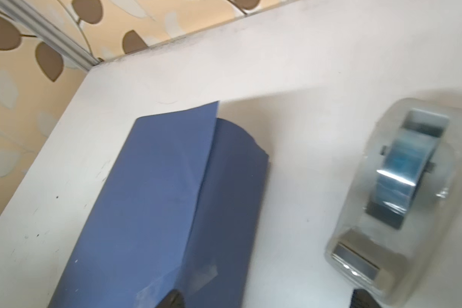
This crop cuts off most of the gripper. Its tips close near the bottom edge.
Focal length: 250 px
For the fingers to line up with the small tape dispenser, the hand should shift 7.8cm to the right.
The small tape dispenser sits 13.5cm from the camera.
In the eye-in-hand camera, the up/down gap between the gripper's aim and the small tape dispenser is 1.7cm up.
